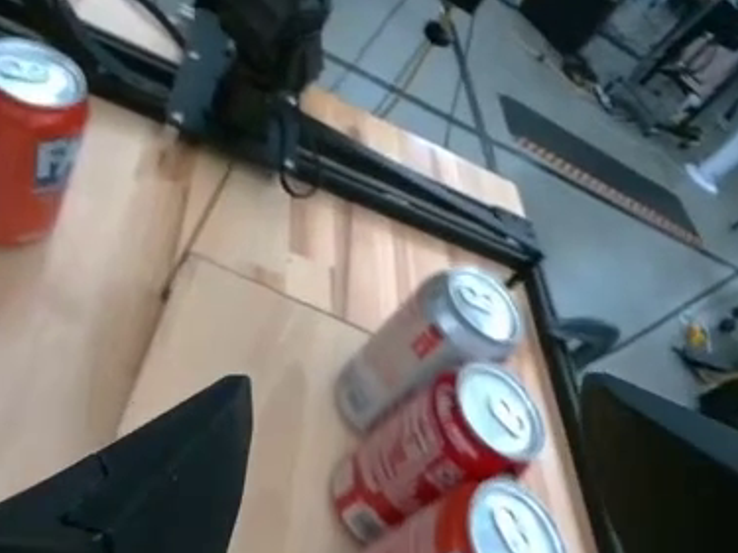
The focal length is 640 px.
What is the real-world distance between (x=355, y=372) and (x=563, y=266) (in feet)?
7.65

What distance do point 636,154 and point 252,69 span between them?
3.94 m

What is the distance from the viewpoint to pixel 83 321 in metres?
0.41

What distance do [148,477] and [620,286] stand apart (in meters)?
2.90

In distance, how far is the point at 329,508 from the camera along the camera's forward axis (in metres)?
0.37

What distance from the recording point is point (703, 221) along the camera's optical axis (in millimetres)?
3886

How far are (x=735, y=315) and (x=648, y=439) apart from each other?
339.6 centimetres

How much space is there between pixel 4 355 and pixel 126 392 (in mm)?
73

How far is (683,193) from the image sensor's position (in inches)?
157.55

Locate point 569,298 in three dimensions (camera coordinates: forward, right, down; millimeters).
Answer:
(2464, 776, 85)

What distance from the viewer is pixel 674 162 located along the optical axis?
4296 millimetres

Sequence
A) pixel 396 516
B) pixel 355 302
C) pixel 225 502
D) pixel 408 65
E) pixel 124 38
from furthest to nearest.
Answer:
pixel 408 65
pixel 124 38
pixel 355 302
pixel 396 516
pixel 225 502

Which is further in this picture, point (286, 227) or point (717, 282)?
point (717, 282)

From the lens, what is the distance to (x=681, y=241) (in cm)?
348.3

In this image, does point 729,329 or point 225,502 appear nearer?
point 225,502

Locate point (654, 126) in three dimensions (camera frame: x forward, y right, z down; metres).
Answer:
(4.336, 1.939, -1.015)

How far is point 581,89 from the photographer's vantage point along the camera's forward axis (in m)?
4.25

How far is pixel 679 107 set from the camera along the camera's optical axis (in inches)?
175.93

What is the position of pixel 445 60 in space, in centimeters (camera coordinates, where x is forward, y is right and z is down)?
(333.7, 40.0, -112.8)

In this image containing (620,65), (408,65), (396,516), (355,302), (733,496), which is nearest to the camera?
(733,496)

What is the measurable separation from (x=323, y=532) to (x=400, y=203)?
392mm

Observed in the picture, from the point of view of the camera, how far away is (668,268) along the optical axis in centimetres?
315.1

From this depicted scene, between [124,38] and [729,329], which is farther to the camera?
[729,329]
